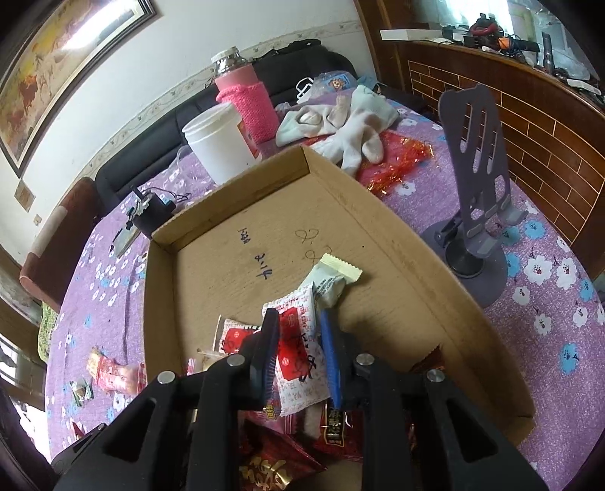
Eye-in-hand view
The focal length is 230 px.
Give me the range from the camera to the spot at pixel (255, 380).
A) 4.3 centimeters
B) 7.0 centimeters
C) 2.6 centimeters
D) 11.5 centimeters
B

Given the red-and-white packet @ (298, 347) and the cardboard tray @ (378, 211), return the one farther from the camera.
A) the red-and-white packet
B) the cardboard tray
B

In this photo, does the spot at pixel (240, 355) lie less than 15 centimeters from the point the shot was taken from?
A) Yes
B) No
A

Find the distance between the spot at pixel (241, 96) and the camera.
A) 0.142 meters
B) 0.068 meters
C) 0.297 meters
C

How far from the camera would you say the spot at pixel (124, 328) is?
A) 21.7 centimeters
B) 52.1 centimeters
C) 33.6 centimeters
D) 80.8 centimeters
A

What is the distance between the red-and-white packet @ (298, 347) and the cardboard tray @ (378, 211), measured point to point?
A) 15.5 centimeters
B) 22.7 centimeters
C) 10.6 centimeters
C

